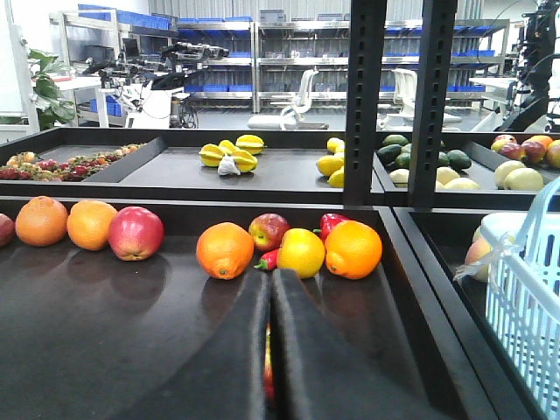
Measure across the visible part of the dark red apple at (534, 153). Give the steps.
Actual size ≈ 7.1 cm
Endpoints: (534, 141), (534, 163)
Size in the image = 163 - 141 = 22 px
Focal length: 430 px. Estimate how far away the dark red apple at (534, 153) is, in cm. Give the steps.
Distance from the camera = focal length · actual size / size in the image = 430 · 7.1 / 22 = 138.8 cm
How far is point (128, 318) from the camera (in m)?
0.62
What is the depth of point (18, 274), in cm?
74.4
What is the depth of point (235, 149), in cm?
142.4
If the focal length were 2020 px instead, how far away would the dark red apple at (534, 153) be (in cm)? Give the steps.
Distance from the camera = focal length · actual size / size in the image = 2020 · 7.1 / 22 = 651.9 cm
